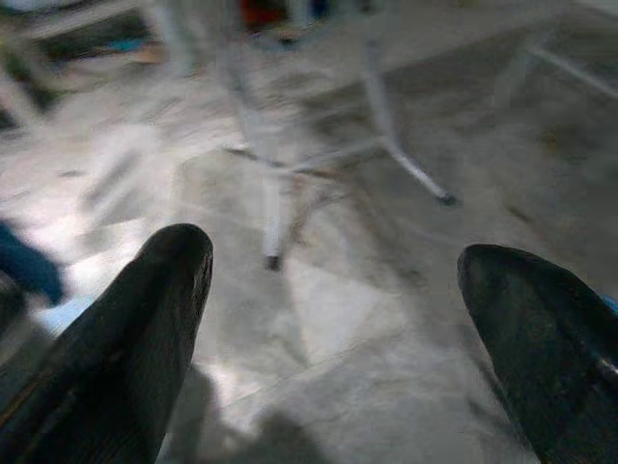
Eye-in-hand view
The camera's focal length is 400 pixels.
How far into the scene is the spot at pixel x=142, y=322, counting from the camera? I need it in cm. 6.2 centimeters.
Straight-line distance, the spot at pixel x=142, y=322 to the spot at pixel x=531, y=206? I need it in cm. 107.9 centimeters.
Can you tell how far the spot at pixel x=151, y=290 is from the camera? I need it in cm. 6.8 centimeters.
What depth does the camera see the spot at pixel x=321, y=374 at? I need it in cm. 81.3 centimeters.
